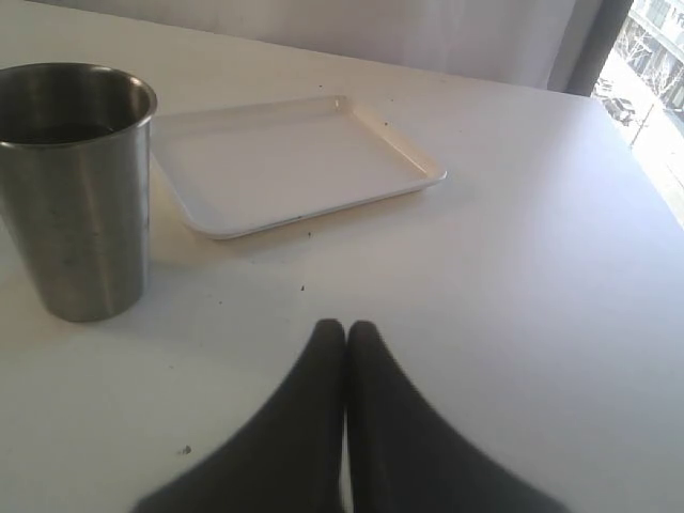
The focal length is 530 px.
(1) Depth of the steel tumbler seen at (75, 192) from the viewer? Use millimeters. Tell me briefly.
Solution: Maybe 241 millimeters.
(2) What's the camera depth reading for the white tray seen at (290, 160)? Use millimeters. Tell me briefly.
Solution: It's 477 millimeters away.
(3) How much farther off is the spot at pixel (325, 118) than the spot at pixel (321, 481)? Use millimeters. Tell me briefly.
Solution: The gap is 494 millimeters.
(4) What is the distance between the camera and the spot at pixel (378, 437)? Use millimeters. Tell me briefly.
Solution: 73 millimeters from the camera.
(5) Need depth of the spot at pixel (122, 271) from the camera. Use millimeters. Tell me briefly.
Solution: The camera is 292 millimeters from the spot at pixel (122, 271).
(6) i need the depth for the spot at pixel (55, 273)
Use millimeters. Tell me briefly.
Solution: 274 millimeters.
